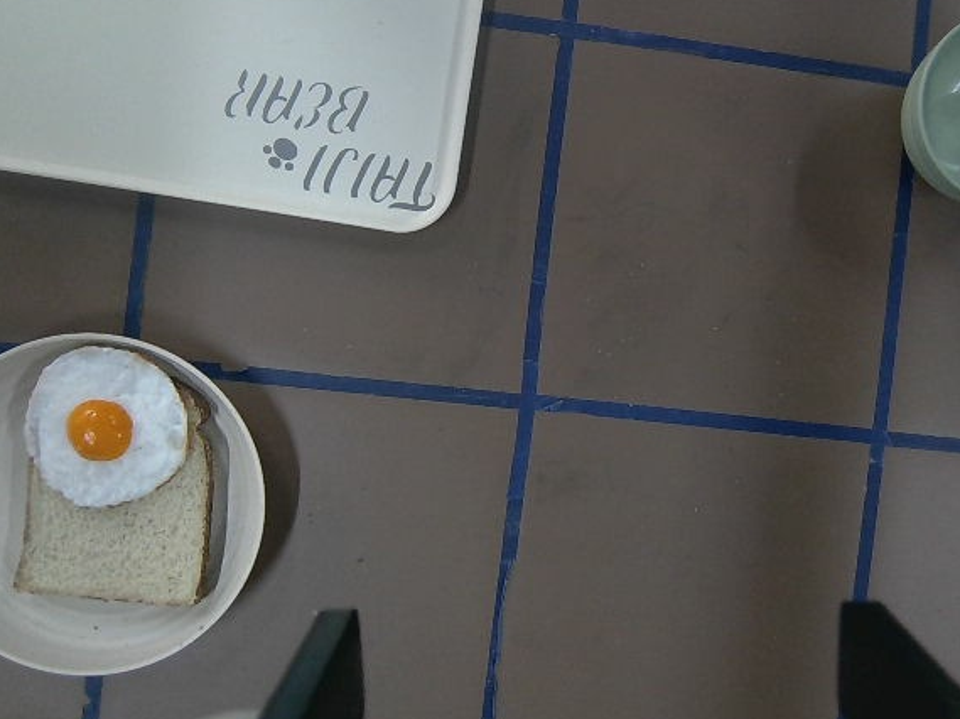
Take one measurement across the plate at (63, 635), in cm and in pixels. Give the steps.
Physical size ≈ 19.5 cm
Edges: (129, 340), (129, 669)
Apparent size = 669 − 340 = 329 px
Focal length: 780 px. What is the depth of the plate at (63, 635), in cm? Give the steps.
Distance = focal length × physical size ÷ apparent size = 780 × 19.5 ÷ 329 = 46.2 cm
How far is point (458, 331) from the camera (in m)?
0.496
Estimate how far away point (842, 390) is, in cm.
52.1
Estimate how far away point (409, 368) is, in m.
0.494
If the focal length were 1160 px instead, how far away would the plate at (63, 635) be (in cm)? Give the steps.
Distance = focal length × physical size ÷ apparent size = 1160 × 19.5 ÷ 329 = 68.8 cm
